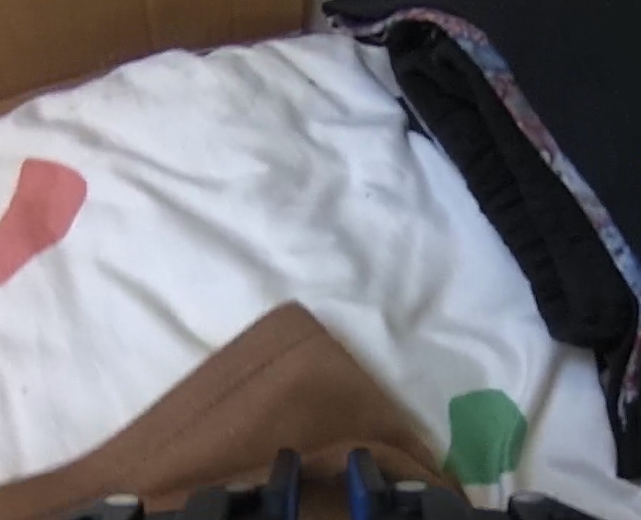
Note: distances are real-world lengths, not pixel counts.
The spot at pixel 316,228 lies at a distance from the spot at pixel 6,151 of about 18.3 centimetres.
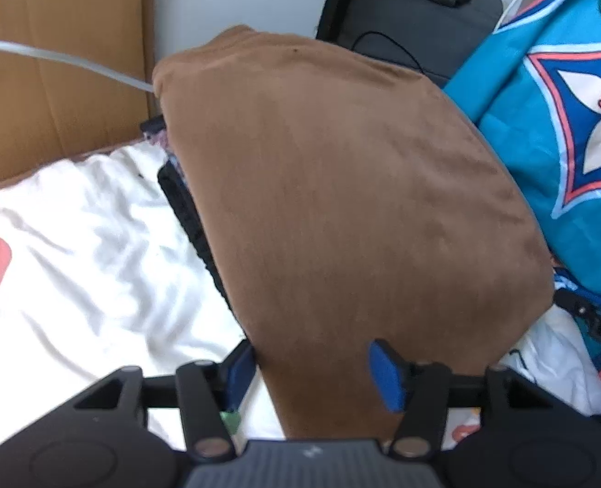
The spot at pixel 538,230 lies at a distance from the spot at pixel 484,79 of about 16.5 centimetres.
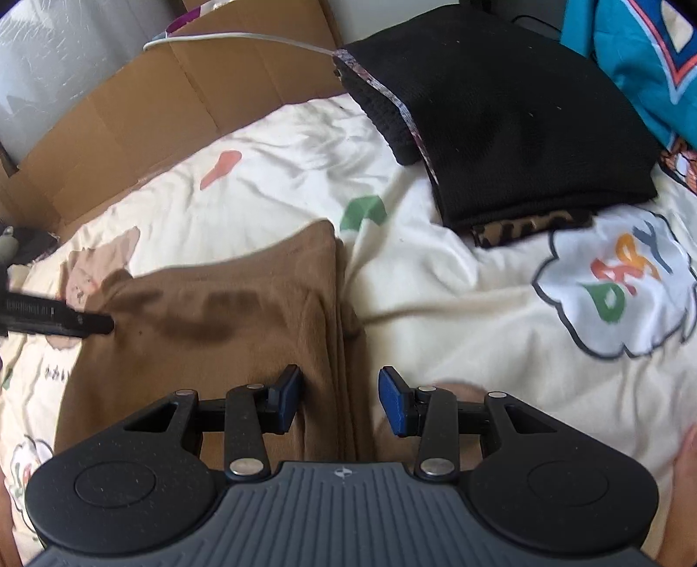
The spot at pixel 375,546 lies at a distance from the spot at pixel 232,374 of about 14.1 centimetres.
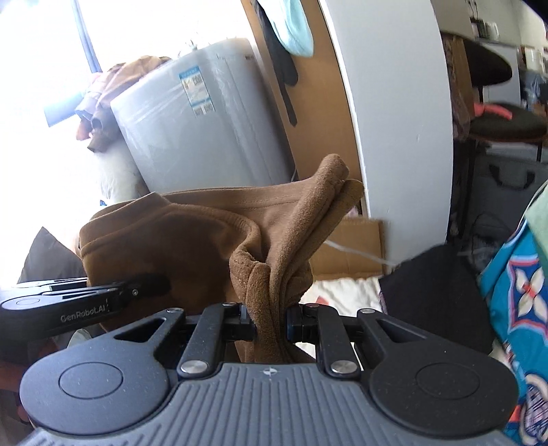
The spot at pixel 425,172 lies at a distance from the spot at pixel 473,204 of about 36.1 centimetres.
